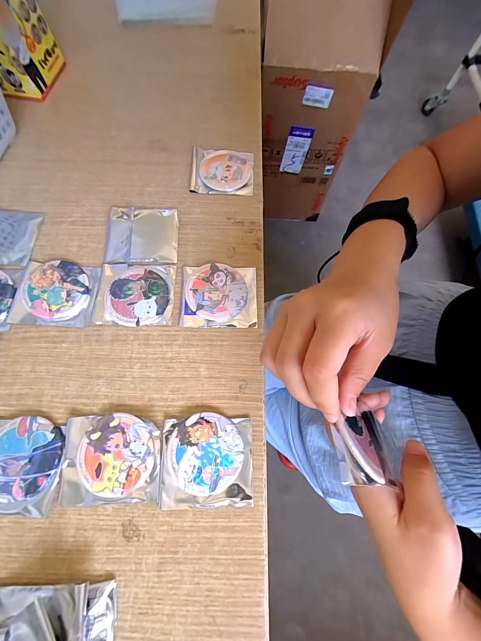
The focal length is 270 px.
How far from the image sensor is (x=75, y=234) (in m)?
0.31

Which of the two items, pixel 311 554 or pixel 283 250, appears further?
pixel 283 250

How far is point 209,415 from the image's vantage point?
244 millimetres

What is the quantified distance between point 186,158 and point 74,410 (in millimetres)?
319

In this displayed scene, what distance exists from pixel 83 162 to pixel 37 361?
25.4 centimetres

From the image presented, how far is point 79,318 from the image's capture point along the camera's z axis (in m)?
0.28

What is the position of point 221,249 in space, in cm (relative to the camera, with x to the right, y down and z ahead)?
(-2.1, -8.0, 31.0)

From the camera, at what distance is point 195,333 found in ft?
0.91

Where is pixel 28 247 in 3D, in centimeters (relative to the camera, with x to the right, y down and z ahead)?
(-23.3, -8.1, 30.2)

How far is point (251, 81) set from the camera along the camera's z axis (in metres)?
0.40

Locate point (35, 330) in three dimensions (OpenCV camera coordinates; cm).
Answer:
(-20.3, 1.0, 27.3)

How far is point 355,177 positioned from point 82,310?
4.080 ft

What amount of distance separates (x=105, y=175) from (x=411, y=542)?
0.45m

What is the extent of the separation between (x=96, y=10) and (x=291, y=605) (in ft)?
4.69

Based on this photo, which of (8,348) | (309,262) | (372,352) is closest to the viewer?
(372,352)

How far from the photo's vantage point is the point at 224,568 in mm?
213

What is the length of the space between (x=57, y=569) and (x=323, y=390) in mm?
247

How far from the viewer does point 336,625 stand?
761 millimetres

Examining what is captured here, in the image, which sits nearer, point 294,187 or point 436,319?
point 436,319

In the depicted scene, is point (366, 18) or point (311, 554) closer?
point (366, 18)

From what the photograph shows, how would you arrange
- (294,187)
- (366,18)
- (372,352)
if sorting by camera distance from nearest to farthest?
(372,352) < (366,18) < (294,187)

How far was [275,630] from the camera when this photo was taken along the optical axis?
0.74 m

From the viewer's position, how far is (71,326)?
0.28 metres
